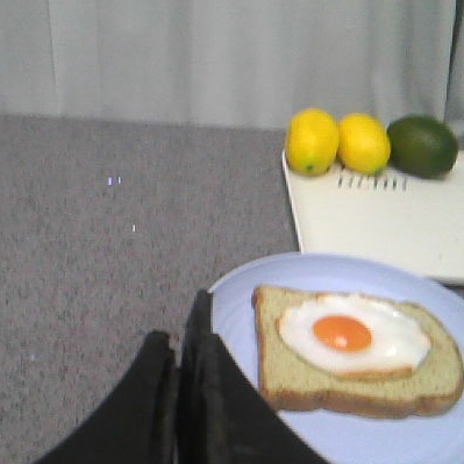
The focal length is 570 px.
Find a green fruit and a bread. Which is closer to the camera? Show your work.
Green fruit: pixel (425, 144), depth ≈ 64.1 cm
Bread: pixel (293, 385), depth ≈ 37.8 cm
Depths: 37.8 < 64.1
Answer: bread
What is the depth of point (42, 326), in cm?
45.2
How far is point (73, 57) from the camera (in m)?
0.747
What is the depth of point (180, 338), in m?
0.450
